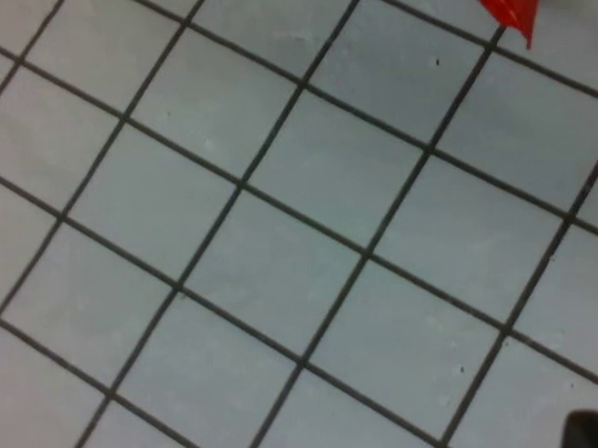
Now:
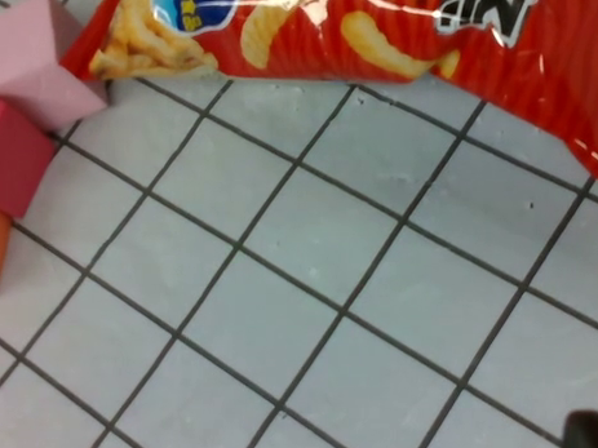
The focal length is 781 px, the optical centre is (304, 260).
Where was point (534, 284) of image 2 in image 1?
[440, 146]
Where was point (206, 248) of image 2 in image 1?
[89, 121]
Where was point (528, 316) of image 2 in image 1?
[434, 181]
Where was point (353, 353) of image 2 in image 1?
[253, 228]
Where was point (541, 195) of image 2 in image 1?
[448, 50]
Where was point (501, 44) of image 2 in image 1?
out of view
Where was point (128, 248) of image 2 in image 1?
[2, 125]
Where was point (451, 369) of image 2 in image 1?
[355, 239]
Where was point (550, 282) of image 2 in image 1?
[457, 143]
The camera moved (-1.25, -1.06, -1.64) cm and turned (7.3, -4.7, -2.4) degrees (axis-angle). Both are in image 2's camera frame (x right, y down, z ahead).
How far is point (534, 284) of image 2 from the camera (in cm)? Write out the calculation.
In image 1: (440, 146)
Lens distortion: small
Corrected for the turn = (440, 146) rotated by (-7.3, 4.7, 2.4) degrees = (508, 252)
Parallax in y = 252 - 284 = -32 px
Pixels from centre = 252 - 260 = -8 px
Depth = (focal length * move down - pixels from centre * move ahead) / parallax = (781 * (-1.06) - (-8) * (-1.64)) / (-32) = (-827.86 - 13.12) / (-32) = -840.98 / (-32) = 26.3 cm
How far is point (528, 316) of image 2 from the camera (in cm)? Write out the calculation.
In image 1: (434, 181)
Lens distortion: small
Corrected for the turn = (434, 181) rotated by (-7.3, 4.7, 2.4) degrees = (501, 287)
Parallax in y = 287 - 316 = -29 px
Pixels from centre = 287 - 260 = 27 px
Depth = (focal length * move down - pixels from centre * move ahead) / parallax = (781 * (-1.06) - 27 * (-1.64)) / (-29) = (-827.86 - (-44.28)) / (-29) = -783.58 / (-29) = 27.0 cm
